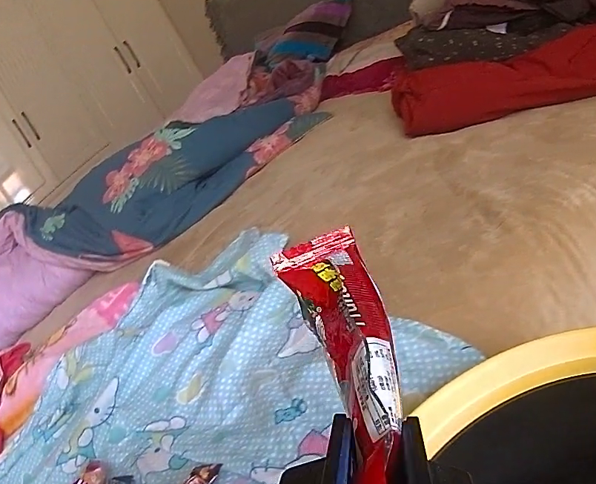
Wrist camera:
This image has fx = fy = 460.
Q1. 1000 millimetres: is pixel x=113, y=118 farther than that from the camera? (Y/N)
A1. Y

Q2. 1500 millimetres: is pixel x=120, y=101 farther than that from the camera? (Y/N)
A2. Y

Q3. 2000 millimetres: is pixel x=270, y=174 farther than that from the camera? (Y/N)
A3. N

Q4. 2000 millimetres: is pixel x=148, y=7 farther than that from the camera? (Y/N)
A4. Y

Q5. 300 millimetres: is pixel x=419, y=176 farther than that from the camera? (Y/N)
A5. Y

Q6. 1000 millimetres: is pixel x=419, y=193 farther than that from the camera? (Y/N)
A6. N

